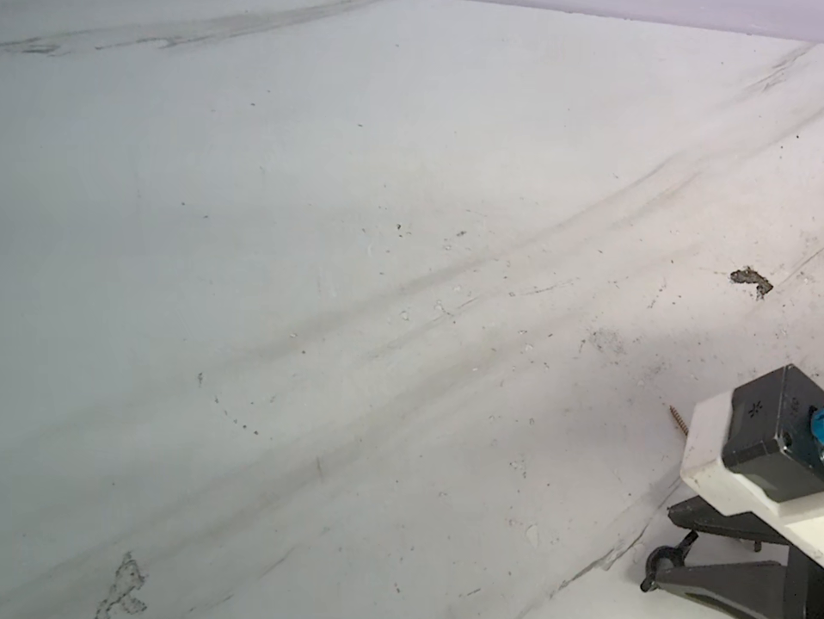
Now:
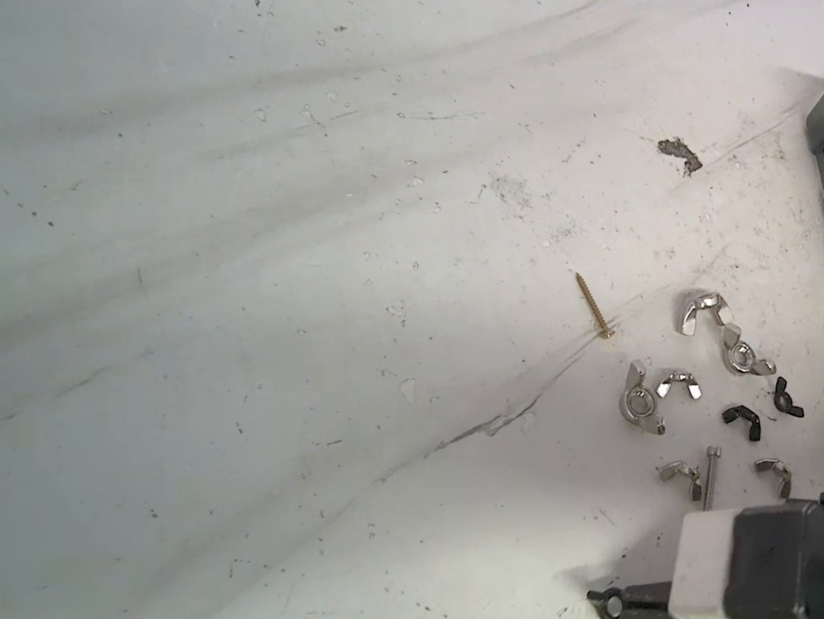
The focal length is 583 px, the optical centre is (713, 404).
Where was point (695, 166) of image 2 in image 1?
[766, 289]
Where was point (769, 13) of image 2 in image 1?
[817, 139]
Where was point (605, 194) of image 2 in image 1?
[688, 329]
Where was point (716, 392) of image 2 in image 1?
hidden
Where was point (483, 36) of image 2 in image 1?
[573, 214]
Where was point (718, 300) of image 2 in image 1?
hidden
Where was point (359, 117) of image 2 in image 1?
[479, 302]
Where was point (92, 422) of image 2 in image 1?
[285, 596]
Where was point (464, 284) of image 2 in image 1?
[573, 431]
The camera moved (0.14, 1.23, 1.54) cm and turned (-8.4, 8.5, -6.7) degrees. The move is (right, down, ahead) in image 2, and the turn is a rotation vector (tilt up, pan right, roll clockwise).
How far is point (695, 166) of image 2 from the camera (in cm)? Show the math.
In image 1: (766, 289)
Lens distortion: small, but non-square pixels can throw off triangulation
Depth by eye ≈ 39.4 cm
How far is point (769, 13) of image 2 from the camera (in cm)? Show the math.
In image 1: (817, 139)
Lens distortion: small, but non-square pixels can throw off triangulation
Depth by eye ≈ 47.8 cm
